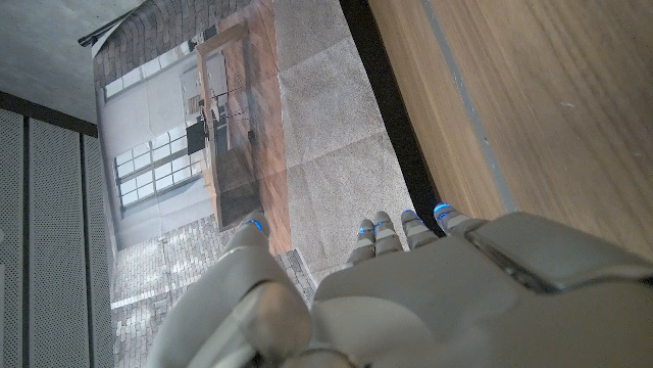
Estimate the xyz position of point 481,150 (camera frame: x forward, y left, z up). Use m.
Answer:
(0.250, -0.169, 0.045)

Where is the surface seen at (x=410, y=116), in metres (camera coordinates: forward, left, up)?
(0.490, -0.180, 0.158)

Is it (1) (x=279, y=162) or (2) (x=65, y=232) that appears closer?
(1) (x=279, y=162)

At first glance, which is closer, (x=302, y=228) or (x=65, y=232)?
(x=302, y=228)

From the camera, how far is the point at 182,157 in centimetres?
60.1

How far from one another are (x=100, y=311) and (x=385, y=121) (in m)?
1.37

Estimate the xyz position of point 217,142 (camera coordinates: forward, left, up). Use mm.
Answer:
(579, 281, 124)

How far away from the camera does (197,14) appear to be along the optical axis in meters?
0.68

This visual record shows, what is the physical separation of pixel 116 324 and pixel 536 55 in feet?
2.91

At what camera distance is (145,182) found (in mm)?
620

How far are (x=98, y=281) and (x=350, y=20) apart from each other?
1.39m

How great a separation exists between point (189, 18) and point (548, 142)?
0.90 meters

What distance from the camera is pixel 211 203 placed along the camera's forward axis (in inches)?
21.86

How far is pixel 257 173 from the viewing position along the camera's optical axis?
0.54 metres

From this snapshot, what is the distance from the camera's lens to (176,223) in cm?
57.4

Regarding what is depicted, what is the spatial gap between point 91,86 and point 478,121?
1.52 m

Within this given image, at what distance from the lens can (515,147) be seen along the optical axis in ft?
0.64

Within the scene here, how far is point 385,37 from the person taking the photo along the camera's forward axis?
515mm

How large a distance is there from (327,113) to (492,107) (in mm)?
356

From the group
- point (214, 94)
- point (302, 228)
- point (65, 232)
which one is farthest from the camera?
point (65, 232)

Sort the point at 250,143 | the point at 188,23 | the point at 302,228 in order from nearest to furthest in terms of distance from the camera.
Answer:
the point at 302,228, the point at 250,143, the point at 188,23

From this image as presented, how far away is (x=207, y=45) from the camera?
0.64 meters

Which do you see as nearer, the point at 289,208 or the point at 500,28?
the point at 500,28
